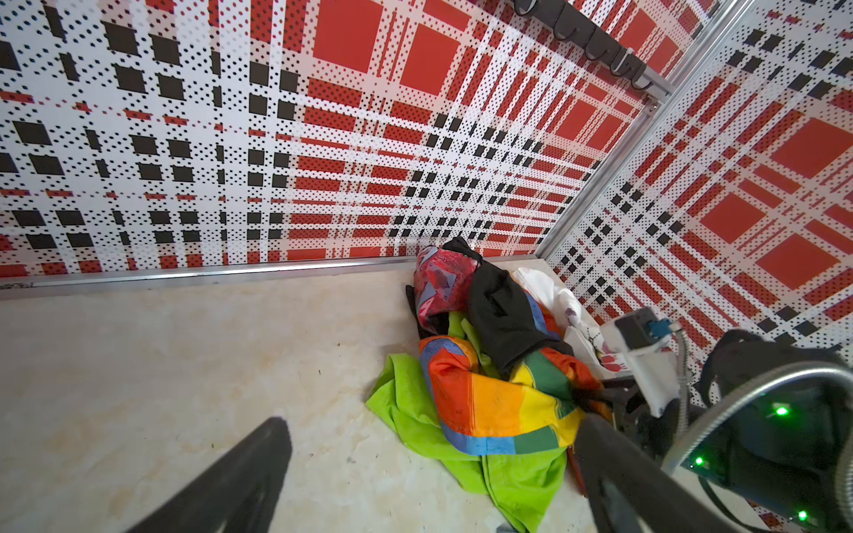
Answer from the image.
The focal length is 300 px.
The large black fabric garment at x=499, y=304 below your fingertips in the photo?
No.
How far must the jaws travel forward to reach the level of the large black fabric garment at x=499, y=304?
Still 31.6 centimetres.
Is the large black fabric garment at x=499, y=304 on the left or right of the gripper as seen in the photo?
Going by the photo, right.
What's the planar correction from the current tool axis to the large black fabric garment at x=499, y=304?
You'd move 10.5 centimetres to the right and 16.6 centimetres down.
